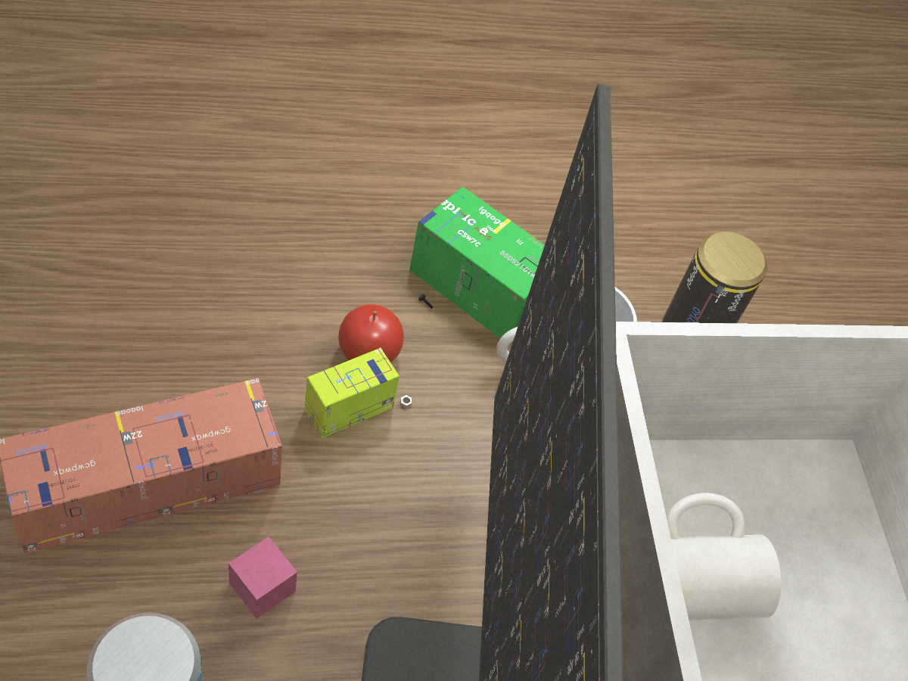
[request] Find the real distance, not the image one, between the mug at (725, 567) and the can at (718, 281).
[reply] The estimated distance from the can at (718, 281) to the mug at (725, 567) is 26.5 centimeters.
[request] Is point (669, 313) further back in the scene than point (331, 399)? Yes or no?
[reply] yes
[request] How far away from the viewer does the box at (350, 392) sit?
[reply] Relative to the camera, the box at (350, 392) sits at a depth of 97.3 centimeters.
